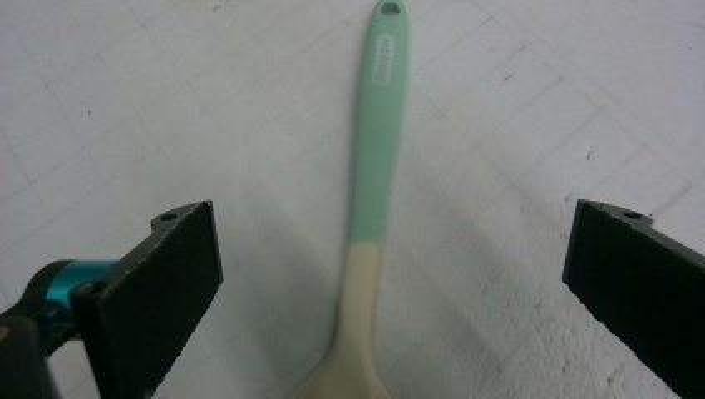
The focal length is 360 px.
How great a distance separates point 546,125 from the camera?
13.8cm

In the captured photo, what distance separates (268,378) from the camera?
0.380 feet

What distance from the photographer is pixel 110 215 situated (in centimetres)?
13.5

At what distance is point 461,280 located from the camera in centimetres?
12.2

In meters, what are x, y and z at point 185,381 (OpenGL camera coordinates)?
(-0.054, -0.059, -0.117)

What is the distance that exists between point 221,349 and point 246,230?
41mm

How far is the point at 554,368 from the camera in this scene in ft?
0.371

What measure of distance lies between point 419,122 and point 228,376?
0.113 m

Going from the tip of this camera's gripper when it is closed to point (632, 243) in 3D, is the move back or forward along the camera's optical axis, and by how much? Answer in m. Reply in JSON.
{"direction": "back", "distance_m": 0.041}

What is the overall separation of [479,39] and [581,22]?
4.4 centimetres

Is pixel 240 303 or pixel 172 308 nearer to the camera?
pixel 172 308

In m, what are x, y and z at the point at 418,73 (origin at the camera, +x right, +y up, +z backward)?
(0.027, 0.051, -0.148)

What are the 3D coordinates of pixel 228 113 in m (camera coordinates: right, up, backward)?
(-0.050, 0.034, -0.146)

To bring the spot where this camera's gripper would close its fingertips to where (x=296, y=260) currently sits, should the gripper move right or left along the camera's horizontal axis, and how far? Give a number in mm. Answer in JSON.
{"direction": "left", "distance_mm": 28}

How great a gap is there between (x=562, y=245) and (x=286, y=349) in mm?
100

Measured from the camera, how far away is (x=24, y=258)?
0.431 feet

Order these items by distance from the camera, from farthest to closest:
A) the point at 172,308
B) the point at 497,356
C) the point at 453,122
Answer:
the point at 453,122
the point at 497,356
the point at 172,308

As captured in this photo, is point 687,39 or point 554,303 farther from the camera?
point 687,39

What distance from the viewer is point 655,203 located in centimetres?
12.7

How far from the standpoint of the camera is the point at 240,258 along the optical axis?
0.420ft

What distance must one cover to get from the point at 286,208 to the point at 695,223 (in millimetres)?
143

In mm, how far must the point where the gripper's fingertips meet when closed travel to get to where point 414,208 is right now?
23

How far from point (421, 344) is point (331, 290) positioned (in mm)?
34

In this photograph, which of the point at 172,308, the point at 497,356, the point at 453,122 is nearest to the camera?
the point at 172,308

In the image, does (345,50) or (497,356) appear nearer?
(497,356)

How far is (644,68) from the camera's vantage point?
0.143 metres

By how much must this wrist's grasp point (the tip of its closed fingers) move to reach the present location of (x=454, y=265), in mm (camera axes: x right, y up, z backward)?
(26, -16, -12)
